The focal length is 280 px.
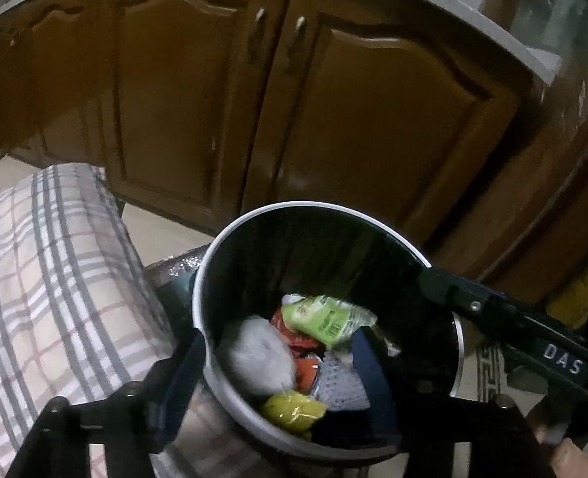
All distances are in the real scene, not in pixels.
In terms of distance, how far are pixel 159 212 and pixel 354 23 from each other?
70.6 centimetres

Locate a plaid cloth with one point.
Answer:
(22, 294)

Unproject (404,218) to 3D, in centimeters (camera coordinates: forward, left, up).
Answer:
(49.1, -19.9, 3.8)

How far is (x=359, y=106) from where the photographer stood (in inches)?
15.90

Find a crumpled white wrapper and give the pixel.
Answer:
(259,354)

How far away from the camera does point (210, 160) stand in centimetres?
58.5

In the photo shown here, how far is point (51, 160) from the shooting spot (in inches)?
31.97

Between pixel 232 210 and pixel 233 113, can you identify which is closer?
pixel 233 113

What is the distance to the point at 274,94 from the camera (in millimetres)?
440

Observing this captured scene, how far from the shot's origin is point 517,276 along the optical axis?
0.47 m

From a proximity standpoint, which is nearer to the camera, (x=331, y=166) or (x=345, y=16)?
(x=345, y=16)

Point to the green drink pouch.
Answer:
(328, 320)

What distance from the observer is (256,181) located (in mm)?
572

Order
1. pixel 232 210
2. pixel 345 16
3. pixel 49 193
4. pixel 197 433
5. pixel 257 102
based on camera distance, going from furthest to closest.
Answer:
1. pixel 232 210
2. pixel 257 102
3. pixel 345 16
4. pixel 49 193
5. pixel 197 433

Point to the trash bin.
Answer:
[323,216]

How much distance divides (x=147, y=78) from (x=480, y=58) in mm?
624

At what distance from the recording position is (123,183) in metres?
0.74

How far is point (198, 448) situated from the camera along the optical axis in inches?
4.06

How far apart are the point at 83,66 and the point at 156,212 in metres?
0.51

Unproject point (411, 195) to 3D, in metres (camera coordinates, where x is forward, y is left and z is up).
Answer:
(0.461, -0.201, 0.076)

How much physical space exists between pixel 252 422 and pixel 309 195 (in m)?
0.46
